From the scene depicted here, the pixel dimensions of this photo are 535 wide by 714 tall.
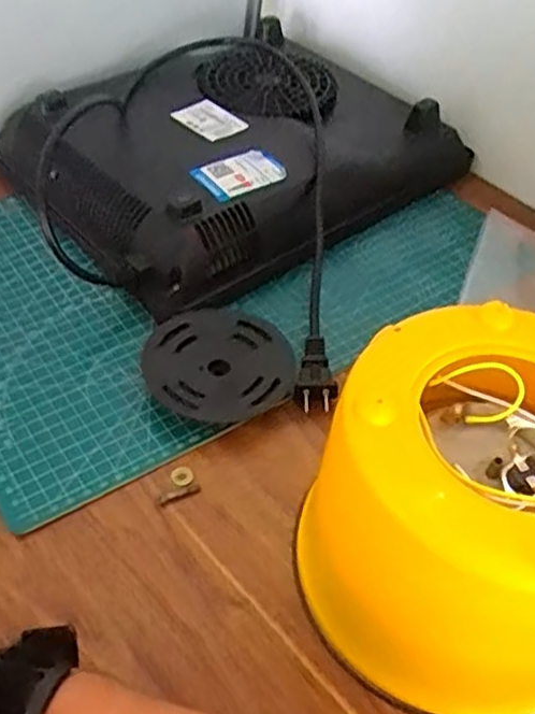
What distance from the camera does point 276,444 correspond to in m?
0.430

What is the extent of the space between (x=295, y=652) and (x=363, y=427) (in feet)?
0.431

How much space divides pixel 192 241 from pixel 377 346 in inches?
8.15

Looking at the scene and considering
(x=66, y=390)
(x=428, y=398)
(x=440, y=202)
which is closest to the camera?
(x=428, y=398)

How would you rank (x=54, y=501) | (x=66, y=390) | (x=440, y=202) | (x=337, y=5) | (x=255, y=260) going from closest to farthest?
(x=54, y=501), (x=66, y=390), (x=255, y=260), (x=440, y=202), (x=337, y=5)

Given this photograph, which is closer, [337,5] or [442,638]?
[442,638]

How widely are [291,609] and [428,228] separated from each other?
34.6 centimetres

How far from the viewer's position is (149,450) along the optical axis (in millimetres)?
425

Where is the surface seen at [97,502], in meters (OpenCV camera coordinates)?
(-0.097, 0.083, 0.403)

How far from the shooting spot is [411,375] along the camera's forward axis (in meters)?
0.314

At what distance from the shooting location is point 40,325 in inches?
19.63

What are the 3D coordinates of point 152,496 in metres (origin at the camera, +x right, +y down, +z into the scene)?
(-0.066, 0.080, 0.408)

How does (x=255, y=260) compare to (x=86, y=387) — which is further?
(x=255, y=260)

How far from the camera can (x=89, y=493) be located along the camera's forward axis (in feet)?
1.328

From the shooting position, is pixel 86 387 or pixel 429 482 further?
pixel 86 387

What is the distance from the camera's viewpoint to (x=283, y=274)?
20.86 inches

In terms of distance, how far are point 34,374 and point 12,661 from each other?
0.221m

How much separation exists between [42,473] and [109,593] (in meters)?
0.086

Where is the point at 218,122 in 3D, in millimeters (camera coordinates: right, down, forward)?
(-40, -194, 591)

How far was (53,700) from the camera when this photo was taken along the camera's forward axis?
0.868ft

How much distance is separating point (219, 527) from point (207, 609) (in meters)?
0.049

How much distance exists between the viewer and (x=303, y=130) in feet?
1.903

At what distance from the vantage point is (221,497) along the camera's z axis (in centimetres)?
40.8
